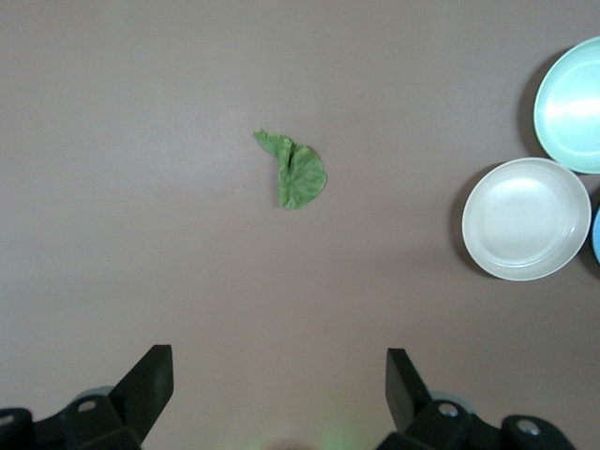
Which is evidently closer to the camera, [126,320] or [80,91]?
[80,91]

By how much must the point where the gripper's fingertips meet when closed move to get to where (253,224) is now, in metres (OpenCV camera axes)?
(-0.075, -0.070, 0.462)

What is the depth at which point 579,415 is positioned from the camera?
647 mm

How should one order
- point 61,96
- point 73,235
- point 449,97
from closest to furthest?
point 449,97 < point 61,96 < point 73,235

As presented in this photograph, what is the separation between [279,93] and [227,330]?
0.425 meters

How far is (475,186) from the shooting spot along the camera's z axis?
571mm

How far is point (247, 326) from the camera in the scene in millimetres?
659

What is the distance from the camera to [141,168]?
622 millimetres

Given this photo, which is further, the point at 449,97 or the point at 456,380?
the point at 456,380

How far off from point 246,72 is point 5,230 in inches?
20.58

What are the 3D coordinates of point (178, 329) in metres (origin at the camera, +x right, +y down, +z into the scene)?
(-0.230, 0.186, 0.669)

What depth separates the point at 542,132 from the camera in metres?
0.557

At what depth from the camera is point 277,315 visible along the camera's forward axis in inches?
25.68

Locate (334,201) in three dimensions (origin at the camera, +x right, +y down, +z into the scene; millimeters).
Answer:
(52, -47, 611)

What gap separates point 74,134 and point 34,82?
0.104m

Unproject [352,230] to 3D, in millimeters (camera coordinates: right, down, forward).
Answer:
(85, 2, 618)

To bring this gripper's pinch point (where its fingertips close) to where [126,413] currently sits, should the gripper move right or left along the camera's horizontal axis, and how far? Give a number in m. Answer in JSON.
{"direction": "left", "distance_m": 0.045}

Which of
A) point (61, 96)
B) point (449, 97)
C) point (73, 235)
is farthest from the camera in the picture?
point (73, 235)

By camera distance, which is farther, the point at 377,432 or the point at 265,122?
the point at 377,432

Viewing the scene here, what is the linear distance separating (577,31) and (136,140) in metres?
0.716

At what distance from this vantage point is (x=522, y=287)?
24.24 inches

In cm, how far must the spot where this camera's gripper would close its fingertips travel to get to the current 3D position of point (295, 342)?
51.5

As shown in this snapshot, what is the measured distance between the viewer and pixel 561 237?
58.6 centimetres

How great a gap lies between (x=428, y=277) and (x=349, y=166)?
0.767ft

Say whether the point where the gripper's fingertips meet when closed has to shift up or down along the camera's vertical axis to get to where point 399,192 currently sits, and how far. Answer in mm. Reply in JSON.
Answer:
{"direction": "up", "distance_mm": 123}

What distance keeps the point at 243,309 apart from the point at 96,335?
290 mm

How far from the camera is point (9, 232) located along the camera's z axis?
2.154 ft
